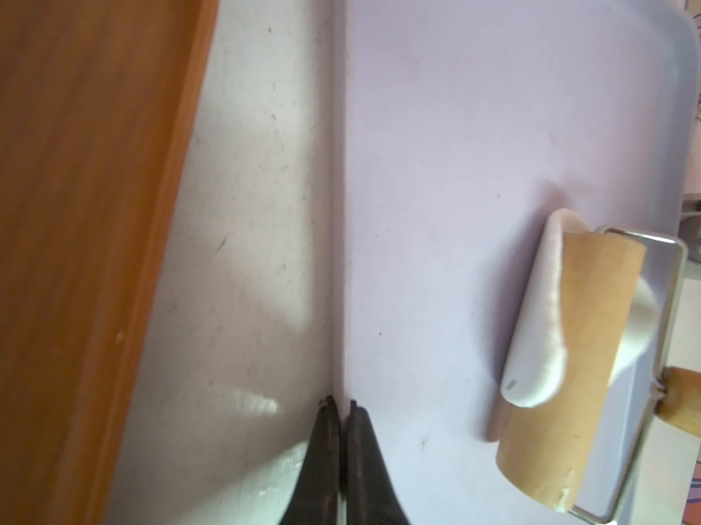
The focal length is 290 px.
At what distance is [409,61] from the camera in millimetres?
91

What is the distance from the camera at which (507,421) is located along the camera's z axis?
0.441ft

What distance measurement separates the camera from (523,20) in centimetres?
11.4

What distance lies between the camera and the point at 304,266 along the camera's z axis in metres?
0.087

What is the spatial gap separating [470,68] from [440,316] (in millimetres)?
84

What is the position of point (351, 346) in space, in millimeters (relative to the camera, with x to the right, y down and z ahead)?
(0, 26, 98)

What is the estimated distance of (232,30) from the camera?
6.9cm

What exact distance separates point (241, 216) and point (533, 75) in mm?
128

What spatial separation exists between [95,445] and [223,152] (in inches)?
2.75

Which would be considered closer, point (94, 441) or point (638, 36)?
point (94, 441)

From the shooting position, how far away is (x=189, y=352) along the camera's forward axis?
7.5cm

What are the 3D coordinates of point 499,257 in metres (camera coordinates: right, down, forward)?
(0.062, -0.002, 0.125)

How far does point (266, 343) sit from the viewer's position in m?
0.085

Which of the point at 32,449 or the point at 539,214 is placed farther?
the point at 539,214

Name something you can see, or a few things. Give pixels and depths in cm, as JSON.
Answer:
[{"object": "roller", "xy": [585, 364], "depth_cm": 12.2}, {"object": "dough", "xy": [531, 326], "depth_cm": 12.8}]

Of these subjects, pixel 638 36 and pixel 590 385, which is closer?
pixel 590 385

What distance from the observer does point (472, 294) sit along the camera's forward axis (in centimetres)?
12.1

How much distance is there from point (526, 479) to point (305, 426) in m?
0.099
